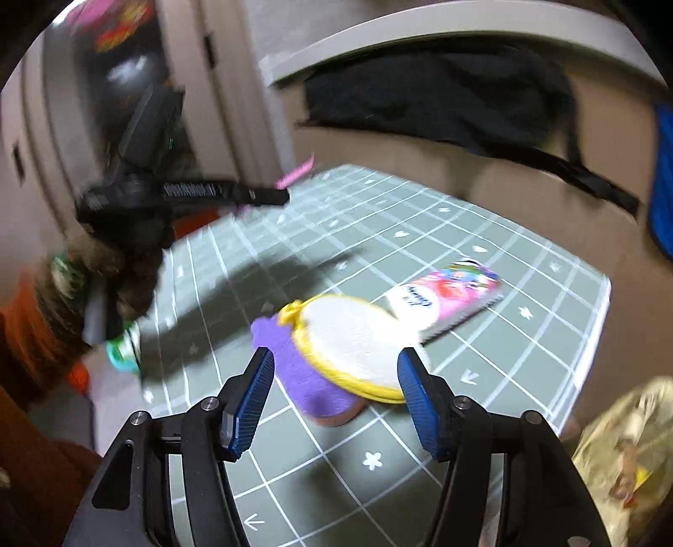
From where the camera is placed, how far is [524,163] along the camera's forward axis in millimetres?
251

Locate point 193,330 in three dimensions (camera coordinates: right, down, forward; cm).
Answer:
(-16.6, 5.4, 26.9)

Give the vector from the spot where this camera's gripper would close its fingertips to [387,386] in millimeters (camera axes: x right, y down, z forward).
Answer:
(28, 20, 3)

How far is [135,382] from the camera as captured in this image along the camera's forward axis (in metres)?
0.218

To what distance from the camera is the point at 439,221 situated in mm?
349

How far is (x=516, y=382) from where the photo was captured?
0.161 m

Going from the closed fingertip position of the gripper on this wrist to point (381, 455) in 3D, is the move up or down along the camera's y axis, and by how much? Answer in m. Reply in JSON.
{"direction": "down", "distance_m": 0.082}

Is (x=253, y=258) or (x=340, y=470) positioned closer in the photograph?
(x=340, y=470)

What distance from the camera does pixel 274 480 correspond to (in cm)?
14.4

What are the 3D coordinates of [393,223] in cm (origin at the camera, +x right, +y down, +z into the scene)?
(8.6, -9.0, 36.3)

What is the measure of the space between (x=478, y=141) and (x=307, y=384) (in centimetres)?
37.0

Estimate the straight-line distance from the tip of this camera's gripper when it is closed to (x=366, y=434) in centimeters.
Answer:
8.2

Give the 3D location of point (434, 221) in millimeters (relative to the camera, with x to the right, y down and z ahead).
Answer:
(146, -92, 350)

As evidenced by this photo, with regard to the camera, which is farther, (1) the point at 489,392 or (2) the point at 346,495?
(1) the point at 489,392

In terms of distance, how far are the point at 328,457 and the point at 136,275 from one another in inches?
7.79

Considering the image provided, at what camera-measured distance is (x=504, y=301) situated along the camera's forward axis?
0.733ft

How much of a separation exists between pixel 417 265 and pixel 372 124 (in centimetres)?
32.7

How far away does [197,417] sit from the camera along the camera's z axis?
65 mm

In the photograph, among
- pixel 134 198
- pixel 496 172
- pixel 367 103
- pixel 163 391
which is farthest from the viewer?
pixel 367 103

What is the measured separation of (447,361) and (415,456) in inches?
3.24

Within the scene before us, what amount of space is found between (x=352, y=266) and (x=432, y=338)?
13.3 cm

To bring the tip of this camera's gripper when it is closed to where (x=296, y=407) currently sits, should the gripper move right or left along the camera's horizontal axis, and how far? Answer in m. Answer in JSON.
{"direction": "left", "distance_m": 0.031}

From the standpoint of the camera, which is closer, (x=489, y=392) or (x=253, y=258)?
(x=489, y=392)

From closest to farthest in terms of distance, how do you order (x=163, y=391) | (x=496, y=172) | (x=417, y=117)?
1. (x=163, y=391)
2. (x=496, y=172)
3. (x=417, y=117)

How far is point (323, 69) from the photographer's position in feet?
1.488

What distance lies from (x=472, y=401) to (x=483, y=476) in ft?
0.109

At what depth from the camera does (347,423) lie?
0.172m
